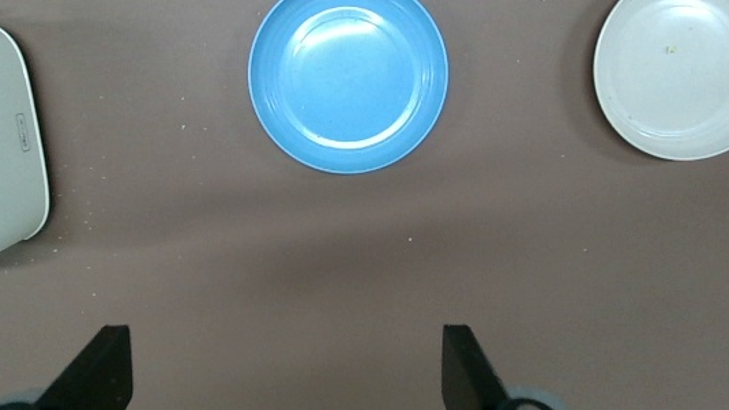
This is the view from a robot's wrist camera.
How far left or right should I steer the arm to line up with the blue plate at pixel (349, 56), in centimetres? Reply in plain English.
The lateral move that lines the hand up with the blue plate at pixel (349, 56) is 3.7 cm to the right.
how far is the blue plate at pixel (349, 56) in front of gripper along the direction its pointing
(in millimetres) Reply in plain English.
The axial distance from the jaws to the blue plate at pixel (349, 56) is 387 mm.
